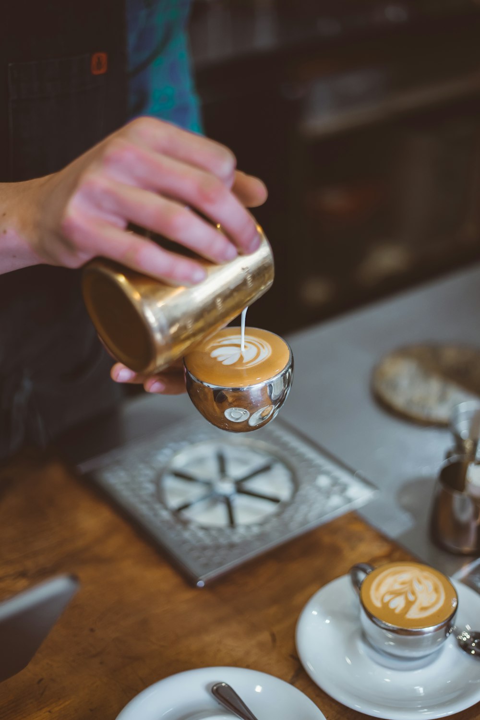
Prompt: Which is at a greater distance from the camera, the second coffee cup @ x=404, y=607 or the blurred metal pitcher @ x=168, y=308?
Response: The second coffee cup.

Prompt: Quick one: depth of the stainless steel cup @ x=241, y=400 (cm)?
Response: 80.6 cm.

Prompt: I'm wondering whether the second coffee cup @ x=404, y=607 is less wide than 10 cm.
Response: Yep.

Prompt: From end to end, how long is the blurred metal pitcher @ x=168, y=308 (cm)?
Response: 11.9 cm.

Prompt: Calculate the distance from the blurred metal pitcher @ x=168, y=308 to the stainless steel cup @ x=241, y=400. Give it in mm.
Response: 121 mm.

